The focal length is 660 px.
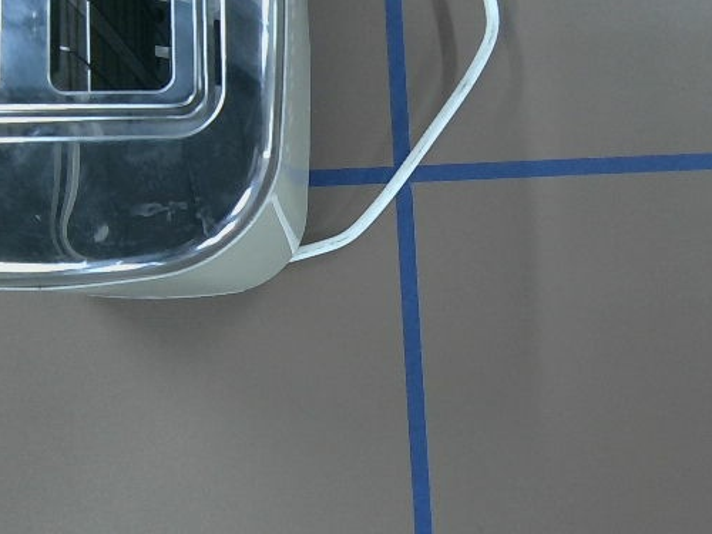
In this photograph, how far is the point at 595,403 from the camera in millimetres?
381

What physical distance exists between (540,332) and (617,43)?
18.2 cm

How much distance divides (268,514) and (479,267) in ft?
0.610

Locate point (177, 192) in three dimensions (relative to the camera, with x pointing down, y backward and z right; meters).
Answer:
(-0.022, -0.203, -0.054)

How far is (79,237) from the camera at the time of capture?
0.202 meters

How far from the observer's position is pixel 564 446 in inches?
14.92

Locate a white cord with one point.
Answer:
(453, 101)

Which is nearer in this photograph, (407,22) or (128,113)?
(128,113)

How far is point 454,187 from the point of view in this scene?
0.389 m

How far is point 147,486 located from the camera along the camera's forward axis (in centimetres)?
37.4

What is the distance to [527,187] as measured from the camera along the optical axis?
39.0 centimetres

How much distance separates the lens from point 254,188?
20.6cm

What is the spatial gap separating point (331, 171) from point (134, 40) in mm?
127

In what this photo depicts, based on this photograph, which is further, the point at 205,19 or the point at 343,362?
the point at 343,362

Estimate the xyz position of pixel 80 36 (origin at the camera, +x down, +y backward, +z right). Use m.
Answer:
(-0.080, -0.233, -0.095)

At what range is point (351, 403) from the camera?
1.244 feet

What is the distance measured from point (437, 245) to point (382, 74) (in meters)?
0.107
